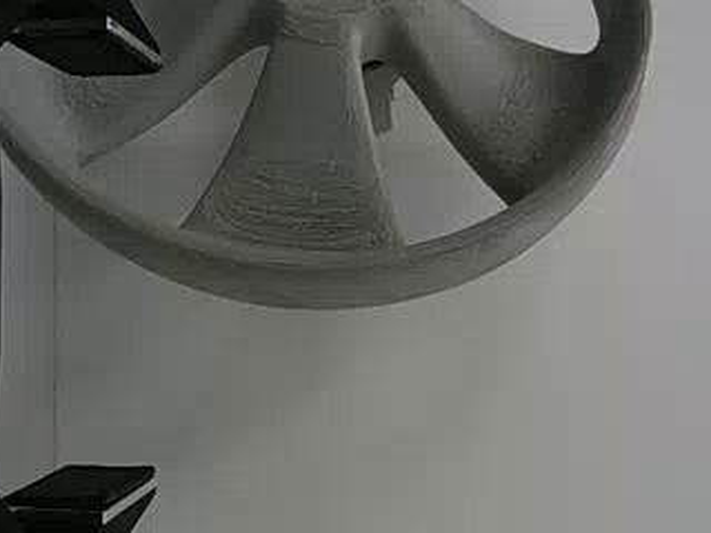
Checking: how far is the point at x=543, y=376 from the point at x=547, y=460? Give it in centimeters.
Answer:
about 4.3 cm
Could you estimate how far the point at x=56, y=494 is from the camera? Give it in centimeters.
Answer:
about 11.0 cm
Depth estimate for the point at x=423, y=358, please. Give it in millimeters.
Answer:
about 261 mm
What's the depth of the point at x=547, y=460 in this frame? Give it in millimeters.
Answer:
about 238 mm
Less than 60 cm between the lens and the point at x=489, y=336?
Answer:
yes
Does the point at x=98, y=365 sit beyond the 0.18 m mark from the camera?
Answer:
yes
